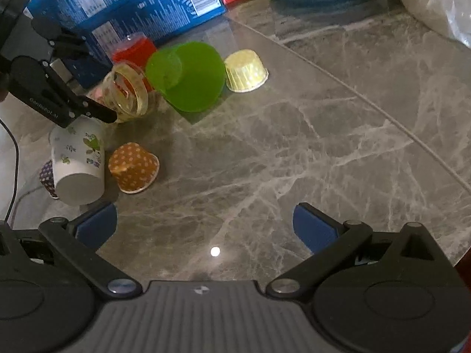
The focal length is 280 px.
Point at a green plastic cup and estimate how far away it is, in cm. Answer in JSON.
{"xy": [189, 72], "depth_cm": 28.1}
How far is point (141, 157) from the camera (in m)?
0.254
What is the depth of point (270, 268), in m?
0.166
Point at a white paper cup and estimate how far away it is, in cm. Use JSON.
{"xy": [77, 146], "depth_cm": 25.4}
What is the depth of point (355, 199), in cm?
17.2
